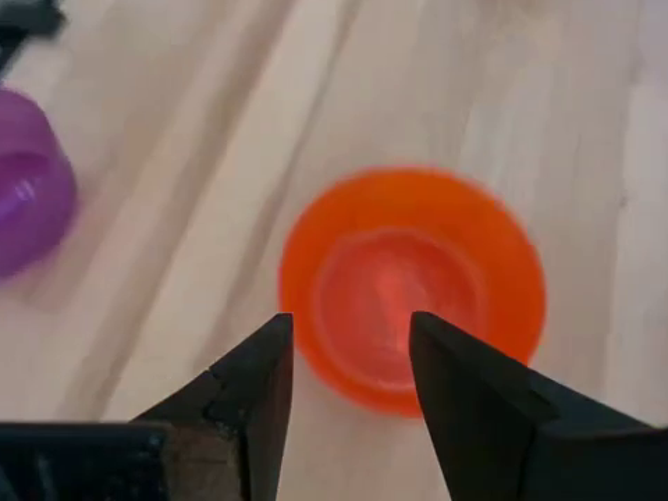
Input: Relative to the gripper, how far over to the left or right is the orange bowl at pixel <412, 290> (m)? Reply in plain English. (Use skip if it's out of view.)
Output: Roughly 0.047 m right for the orange bowl at pixel <412, 290>.
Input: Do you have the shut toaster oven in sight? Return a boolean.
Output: false
